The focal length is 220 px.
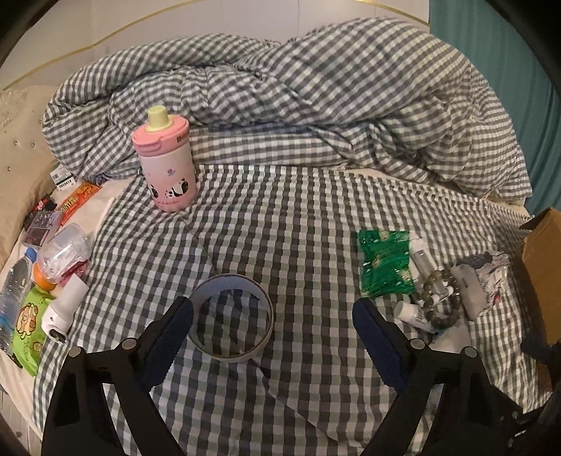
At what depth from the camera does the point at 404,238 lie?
23.3 cm

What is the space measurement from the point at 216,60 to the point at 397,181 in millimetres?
449

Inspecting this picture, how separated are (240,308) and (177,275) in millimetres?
89

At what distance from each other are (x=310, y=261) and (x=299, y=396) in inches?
5.95

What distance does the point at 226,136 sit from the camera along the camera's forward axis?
0.345 m

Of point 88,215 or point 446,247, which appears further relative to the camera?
point 88,215

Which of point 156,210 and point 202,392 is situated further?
point 156,210

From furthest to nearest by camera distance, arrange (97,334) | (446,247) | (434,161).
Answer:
(434,161)
(446,247)
(97,334)

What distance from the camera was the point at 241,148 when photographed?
35.2cm

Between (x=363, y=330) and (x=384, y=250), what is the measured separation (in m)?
0.172

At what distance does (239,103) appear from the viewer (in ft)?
0.956

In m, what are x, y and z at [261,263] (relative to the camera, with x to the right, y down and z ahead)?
(-0.013, 0.027, 0.252)

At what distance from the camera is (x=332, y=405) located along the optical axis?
0.144 m

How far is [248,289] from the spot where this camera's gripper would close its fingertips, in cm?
9.5

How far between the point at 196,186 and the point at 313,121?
0.227 metres

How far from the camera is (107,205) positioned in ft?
1.082

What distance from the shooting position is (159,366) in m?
0.065

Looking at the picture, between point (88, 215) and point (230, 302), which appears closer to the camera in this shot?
point (230, 302)

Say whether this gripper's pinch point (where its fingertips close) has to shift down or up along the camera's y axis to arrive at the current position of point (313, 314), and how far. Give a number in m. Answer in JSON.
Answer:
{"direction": "down", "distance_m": 0.041}

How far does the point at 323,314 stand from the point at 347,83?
33.9cm

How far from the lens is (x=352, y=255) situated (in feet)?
0.844

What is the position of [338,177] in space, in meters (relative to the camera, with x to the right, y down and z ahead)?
(0.118, -0.112, 0.359)

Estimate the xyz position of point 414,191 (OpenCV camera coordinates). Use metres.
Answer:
(0.267, -0.091, 0.334)

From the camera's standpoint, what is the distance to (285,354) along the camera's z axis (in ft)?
0.608

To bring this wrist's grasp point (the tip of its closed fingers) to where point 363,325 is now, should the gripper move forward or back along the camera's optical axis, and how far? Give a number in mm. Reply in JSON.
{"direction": "back", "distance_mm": 39}

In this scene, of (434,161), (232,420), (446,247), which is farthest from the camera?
(434,161)

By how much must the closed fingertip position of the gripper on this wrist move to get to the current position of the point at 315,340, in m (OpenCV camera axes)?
(0.043, 0.063, 0.062)
